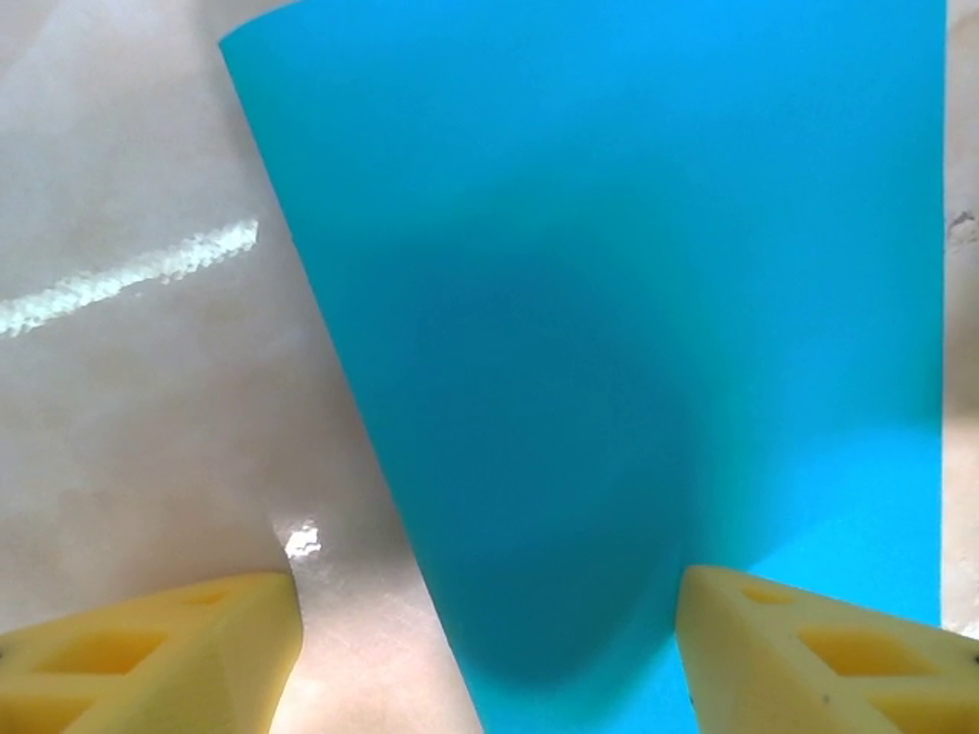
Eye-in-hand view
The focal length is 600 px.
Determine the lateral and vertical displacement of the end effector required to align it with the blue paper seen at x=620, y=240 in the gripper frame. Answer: Right by 0.018 m and up by 0.052 m.
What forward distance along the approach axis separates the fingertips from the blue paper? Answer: ~0.012 m.
